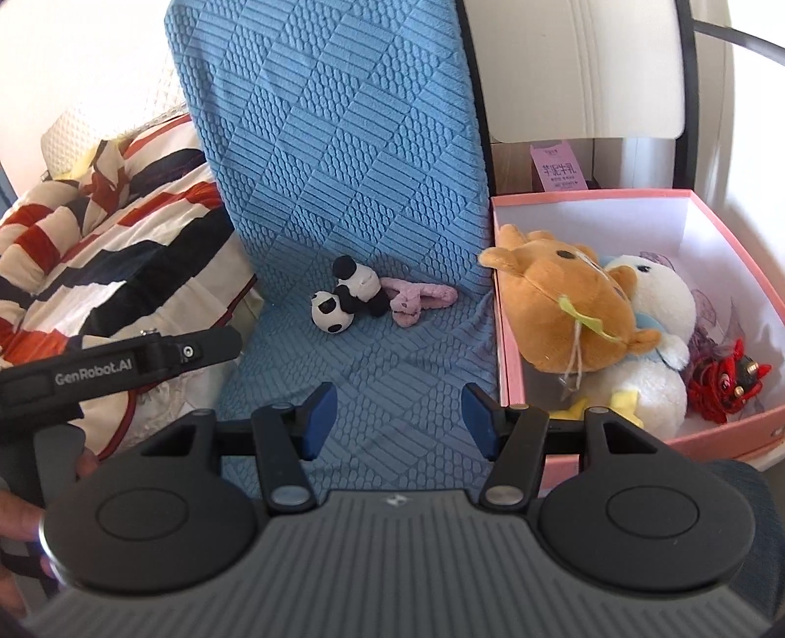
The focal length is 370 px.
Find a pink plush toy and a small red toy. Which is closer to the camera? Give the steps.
Pink plush toy: at (410, 298), depth ~ 42.0 cm
Small red toy: at (710, 395), depth ~ 25.2 cm
Comparison: 25.2 < 42.0
Closer to the camera: small red toy
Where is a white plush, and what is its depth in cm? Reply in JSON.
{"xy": [663, 295], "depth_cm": 26.5}
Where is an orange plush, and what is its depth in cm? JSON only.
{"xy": [568, 311], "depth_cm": 19.2}
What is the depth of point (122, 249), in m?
0.442
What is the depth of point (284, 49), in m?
0.298
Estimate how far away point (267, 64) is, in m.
0.313
